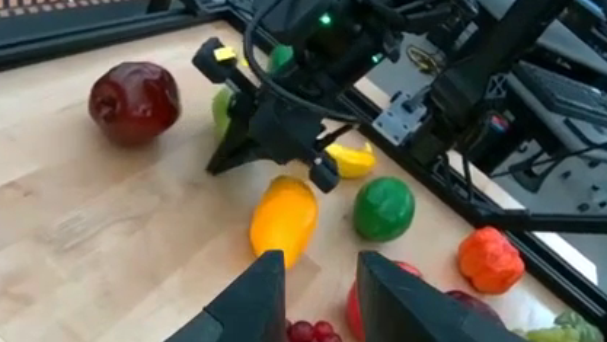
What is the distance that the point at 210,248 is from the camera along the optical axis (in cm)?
41.3

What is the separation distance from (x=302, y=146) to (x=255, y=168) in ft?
0.436

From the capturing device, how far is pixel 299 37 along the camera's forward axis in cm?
35.6

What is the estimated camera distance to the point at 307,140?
406 millimetres

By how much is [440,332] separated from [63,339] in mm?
302

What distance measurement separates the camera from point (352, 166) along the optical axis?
1.934 ft

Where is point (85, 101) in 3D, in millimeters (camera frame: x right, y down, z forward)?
(-215, -69, 454)

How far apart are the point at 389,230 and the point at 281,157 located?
0.166 meters

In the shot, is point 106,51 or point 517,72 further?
point 517,72

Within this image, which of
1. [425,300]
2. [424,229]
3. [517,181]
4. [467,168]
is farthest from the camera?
[517,181]

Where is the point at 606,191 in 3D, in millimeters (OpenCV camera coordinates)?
(2241, 155, 3605)

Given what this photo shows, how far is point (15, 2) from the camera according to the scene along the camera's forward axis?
1.794 m

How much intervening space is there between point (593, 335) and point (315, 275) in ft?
1.117

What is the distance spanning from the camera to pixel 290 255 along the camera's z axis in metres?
0.408

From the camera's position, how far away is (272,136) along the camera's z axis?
39.7cm

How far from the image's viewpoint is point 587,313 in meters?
0.670

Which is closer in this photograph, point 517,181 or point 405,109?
point 405,109

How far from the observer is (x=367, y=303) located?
94 mm

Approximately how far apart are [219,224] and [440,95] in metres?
0.375

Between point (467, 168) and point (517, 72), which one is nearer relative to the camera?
point (467, 168)

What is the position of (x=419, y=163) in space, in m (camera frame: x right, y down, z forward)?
(0.168, -0.010, 0.698)

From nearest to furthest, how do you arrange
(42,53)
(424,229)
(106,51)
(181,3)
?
(42,53) → (106,51) → (424,229) → (181,3)

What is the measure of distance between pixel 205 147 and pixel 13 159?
0.188 metres
